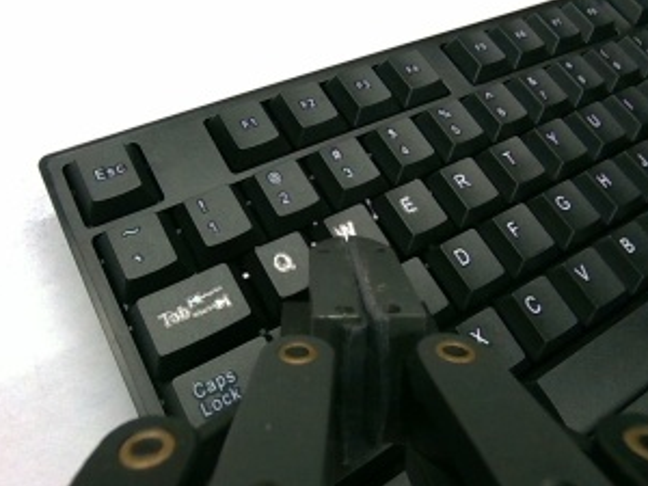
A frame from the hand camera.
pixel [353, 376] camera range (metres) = 0.08
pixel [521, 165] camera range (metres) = 0.14
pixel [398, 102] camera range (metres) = 0.14
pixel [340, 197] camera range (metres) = 0.12
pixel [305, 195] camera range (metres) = 0.12
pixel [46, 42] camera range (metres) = 0.16
